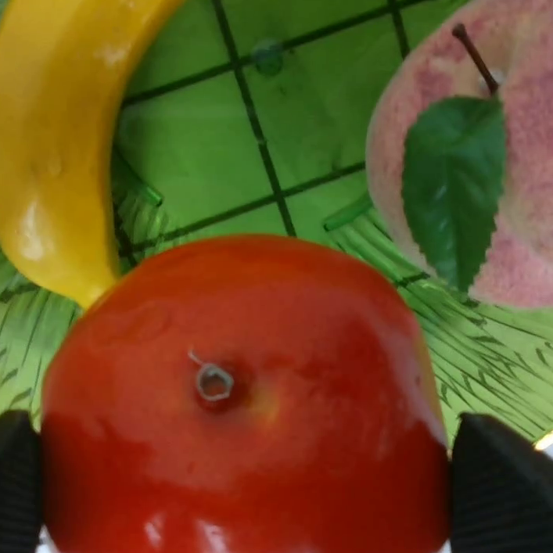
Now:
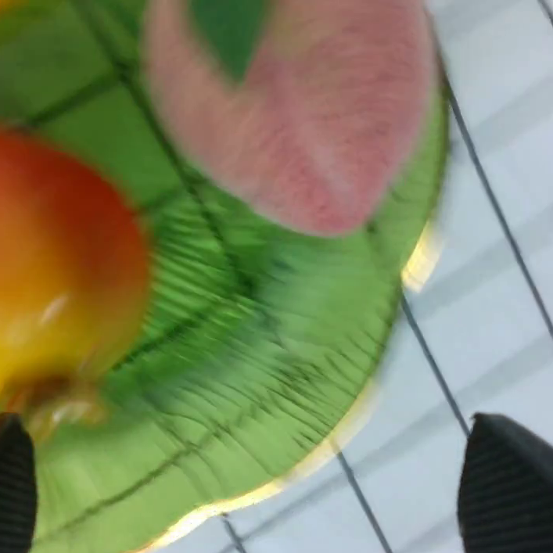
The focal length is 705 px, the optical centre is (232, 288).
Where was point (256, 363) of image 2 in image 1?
[451, 342]
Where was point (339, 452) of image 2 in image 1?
hidden
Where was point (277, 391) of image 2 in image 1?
[475, 378]
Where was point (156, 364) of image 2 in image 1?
hidden
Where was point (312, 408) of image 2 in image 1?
[513, 401]
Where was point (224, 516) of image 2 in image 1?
hidden
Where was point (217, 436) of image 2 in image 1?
hidden
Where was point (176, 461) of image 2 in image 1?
hidden
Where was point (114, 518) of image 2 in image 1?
hidden
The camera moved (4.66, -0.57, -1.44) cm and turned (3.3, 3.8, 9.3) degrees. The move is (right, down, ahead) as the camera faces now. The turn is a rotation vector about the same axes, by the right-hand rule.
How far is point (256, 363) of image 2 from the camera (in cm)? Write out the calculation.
Same point in image 1: (451, 342)
Lens distortion: small
Without the rotation = (451, 342) rotated by (-3.3, -3.8, -9.3) degrees = (411, 350)
Shift in x = 411 - 256 = 155 px
Pixels from centre = 411 - 232 = 179 px
Depth = (focal length * move right - pixels from centre * move ahead) / shift = (705 * 4.66 - 179 * (-1.44)) / 155 = (3285.3 - (-257.76)) / 155 = 3543.06 / 155 = 22.9 cm
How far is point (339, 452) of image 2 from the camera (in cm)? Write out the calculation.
Same point in image 1: hidden, so can't triangulate
Depth by eye: about 24.8 cm
